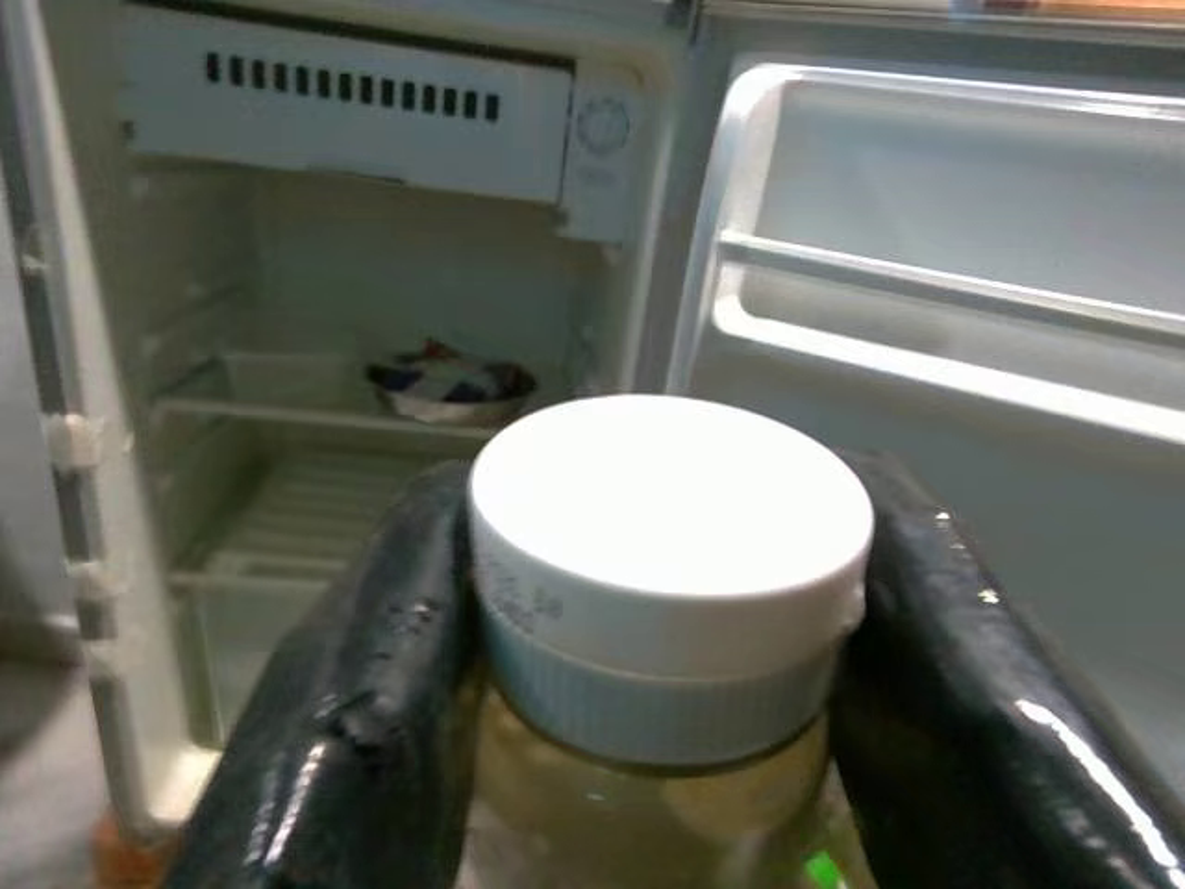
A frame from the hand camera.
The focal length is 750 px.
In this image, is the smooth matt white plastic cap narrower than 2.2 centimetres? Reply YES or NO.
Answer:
NO
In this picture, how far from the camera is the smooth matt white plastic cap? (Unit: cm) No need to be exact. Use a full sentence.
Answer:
Looking through the camera, the smooth matt white plastic cap is about 6 centimetres away.
